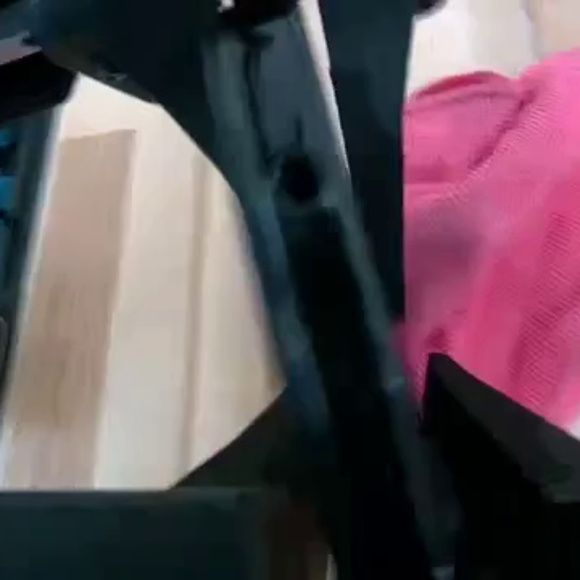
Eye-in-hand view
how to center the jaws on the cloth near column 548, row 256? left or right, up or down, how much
60 millimeters right, 5 millimeters up
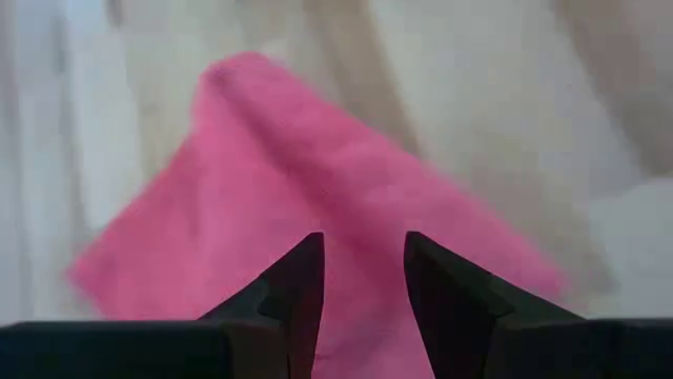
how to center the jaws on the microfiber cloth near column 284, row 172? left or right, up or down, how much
32 millimeters left, 13 millimeters up
